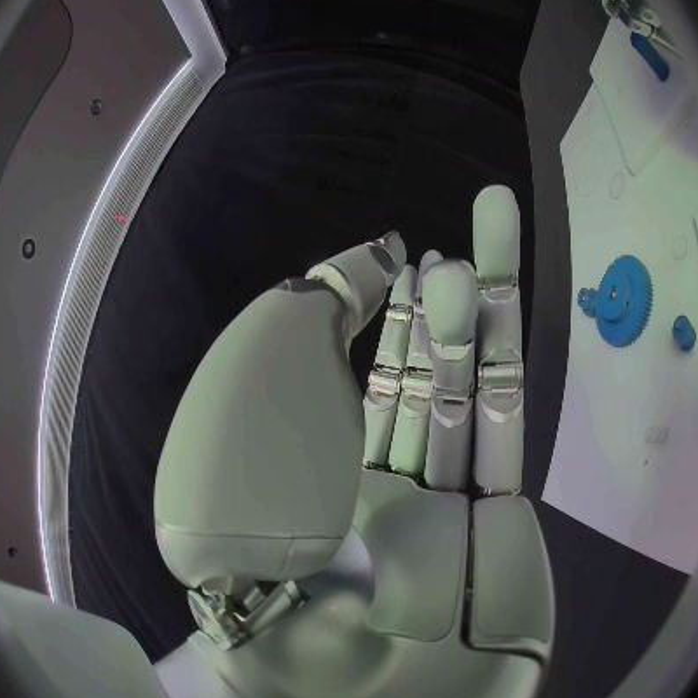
Relative to the camera, the spot at pixel (341, 109) sits at a depth of 69.8 centimeters.
The nearer to the camera, of the spot at pixel (342, 208) and the spot at pixel (301, 72), is the spot at pixel (342, 208).
From where the picture was taken, the spot at pixel (344, 229) is about 63.7 centimeters away.
The scene depth at the spot at pixel (360, 140) is 66.7 centimeters.
In the comparison between the spot at pixel (294, 88) and the spot at pixel (426, 152), the closer to the camera is the spot at pixel (426, 152).
The direct distance between the spot at pixel (342, 208) and the spot at pixel (294, 88) works out to 61.0 centimeters.
